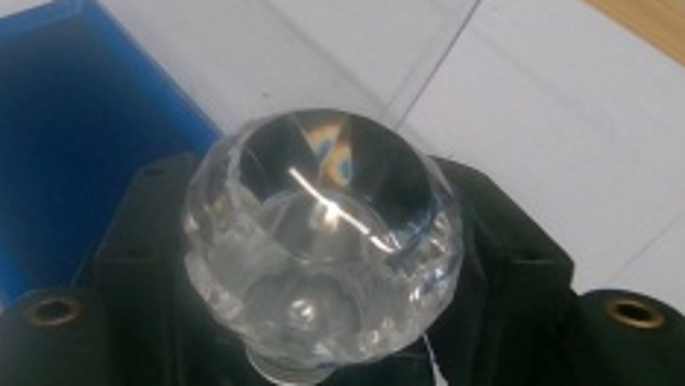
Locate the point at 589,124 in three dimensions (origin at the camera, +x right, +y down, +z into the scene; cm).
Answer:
(10.0, -2.8, 27.8)

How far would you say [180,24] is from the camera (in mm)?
244

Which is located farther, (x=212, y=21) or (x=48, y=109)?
(x=212, y=21)

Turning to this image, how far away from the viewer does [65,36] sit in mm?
218

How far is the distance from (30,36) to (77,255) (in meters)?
0.10

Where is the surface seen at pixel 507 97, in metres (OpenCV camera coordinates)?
(0.068, -0.040, 0.277)

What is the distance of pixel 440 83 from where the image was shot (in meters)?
0.27

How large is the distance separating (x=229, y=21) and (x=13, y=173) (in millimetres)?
91

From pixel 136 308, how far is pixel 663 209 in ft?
0.77

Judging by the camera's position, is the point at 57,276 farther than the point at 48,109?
No

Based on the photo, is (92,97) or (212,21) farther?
(212,21)

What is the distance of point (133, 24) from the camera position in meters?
0.25

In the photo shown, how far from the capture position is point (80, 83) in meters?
0.21

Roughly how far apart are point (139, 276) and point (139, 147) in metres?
0.13

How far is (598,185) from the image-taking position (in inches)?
10.07

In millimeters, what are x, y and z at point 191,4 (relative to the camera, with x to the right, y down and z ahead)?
(-56, -71, 232)

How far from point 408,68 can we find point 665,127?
16.3cm

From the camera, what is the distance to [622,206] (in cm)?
25.2

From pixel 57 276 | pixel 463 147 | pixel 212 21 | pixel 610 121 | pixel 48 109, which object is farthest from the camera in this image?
pixel 610 121

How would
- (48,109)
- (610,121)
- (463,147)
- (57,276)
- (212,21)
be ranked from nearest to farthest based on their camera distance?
(57,276) → (48,109) → (212,21) → (463,147) → (610,121)

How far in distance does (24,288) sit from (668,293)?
20.5cm

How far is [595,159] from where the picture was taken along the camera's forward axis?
26.5 centimetres

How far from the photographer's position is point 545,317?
0.08 meters
